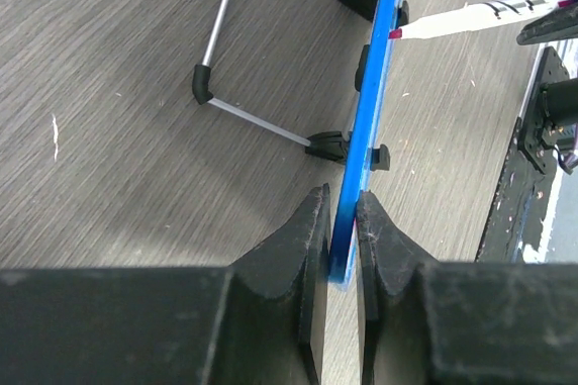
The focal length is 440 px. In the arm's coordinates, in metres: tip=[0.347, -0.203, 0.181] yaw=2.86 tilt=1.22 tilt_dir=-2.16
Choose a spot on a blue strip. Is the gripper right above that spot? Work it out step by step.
Blue strip: pixel (364, 137)
Spot straight below the gripper: (179, 221)
Error right in the picture: about -0.005 m (measured parallel to the ground, though from here the point appears right of the landing spot)
Error up in the picture: about 0.016 m
Picture right, in the arm's axes = (cos(yaw), sin(yaw)) = (cos(2.86), sin(2.86)) = (-0.961, 0.278)
Picture up, in the arm's axes = (-sin(yaw), cos(yaw)) = (-0.278, -0.961)
Move = error right * picture right + error up * picture up = -0.005 * (-0.961, 0.278) + 0.016 * (-0.278, -0.961) = (0.000, -0.017) m
Target = tip + move = (0.347, -0.203) + (0.000, -0.017) = (0.347, -0.220) m
Distance to move = sqrt(0.000^2 + (-0.017)^2) = 0.017 m
Lined up (within 0.02 m)? 0.017 < 0.02, so yes
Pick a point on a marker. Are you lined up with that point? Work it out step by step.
Marker: pixel (527, 6)
Spot straight below the gripper: (179, 221)
Error right in the picture: about 0.058 m
Error up in the picture: about 0.075 m
Picture right, in the arm's axes = (cos(yaw), sin(yaw)) = (cos(2.86), sin(2.86)) = (-0.961, 0.278)
Picture up, in the arm's axes = (-sin(yaw), cos(yaw)) = (-0.278, -0.961)
Move = error right * picture right + error up * picture up = 0.058 * (-0.961, 0.278) + 0.075 * (-0.278, -0.961) = (-0.077, -0.056) m
Target = tip + move = (0.347, -0.203) + (-0.077, -0.056) = (0.270, -0.259) m
Distance to move = sqrt((-0.077)^2 + (-0.056)^2) = 0.095 m
Lined up (within 0.02 m)? 0.095 >= 0.02, so no
